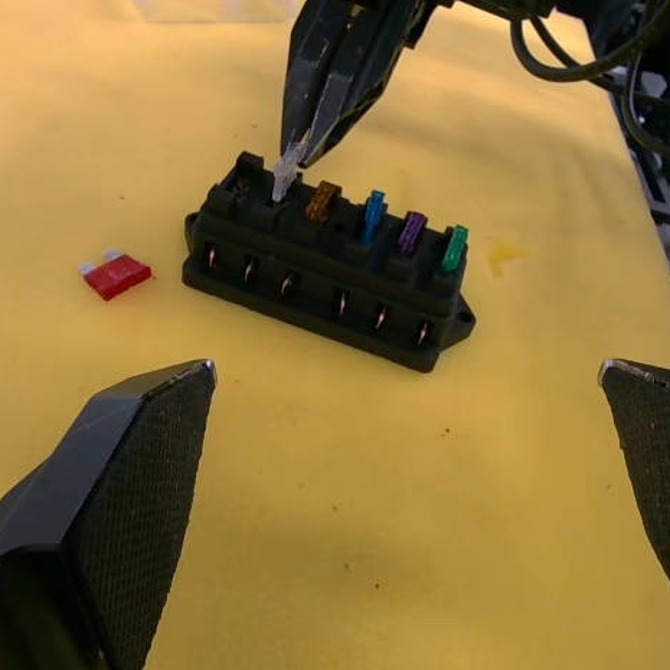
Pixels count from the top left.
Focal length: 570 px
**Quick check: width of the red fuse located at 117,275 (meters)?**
0.018 m

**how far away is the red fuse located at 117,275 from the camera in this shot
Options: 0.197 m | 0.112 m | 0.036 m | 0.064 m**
0.197 m

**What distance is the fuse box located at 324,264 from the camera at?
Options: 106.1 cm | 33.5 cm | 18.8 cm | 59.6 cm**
18.8 cm

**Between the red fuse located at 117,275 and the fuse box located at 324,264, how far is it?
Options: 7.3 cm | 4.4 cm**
7.3 cm

